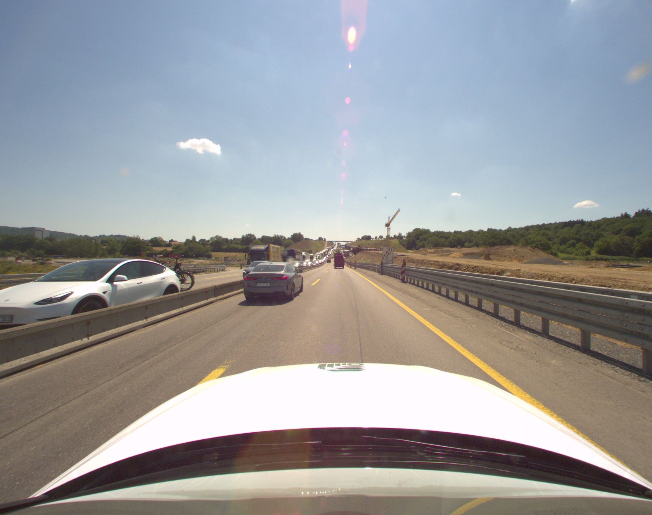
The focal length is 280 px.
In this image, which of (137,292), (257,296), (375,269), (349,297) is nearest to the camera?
(137,292)

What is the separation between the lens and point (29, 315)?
576cm

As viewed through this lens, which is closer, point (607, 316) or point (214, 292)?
point (607, 316)

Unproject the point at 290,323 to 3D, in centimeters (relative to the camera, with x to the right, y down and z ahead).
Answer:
(-83, 154, 675)

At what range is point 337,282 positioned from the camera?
61.1 feet

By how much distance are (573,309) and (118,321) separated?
28.4ft

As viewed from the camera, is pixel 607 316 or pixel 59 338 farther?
pixel 59 338

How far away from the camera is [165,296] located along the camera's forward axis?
7449 mm

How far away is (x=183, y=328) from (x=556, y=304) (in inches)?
301

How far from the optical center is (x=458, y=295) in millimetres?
12162

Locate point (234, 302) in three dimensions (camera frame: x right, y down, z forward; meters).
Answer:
(-3.21, 1.58, 10.13)

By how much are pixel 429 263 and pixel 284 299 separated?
3428cm

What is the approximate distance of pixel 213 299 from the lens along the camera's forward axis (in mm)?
10163

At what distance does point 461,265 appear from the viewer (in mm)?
29734

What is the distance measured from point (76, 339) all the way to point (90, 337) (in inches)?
8.0

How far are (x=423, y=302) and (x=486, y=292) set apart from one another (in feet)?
7.06

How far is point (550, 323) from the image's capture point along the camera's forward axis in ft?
22.1

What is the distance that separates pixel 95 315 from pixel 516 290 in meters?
8.79

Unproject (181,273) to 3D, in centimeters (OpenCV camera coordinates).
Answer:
(-496, 55, 992)

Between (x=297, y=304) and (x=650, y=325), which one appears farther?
(x=297, y=304)

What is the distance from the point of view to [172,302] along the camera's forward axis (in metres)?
7.78

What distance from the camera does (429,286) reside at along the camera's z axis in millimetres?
14673

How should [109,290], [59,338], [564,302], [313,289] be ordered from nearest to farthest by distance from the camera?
1. [59,338]
2. [564,302]
3. [109,290]
4. [313,289]
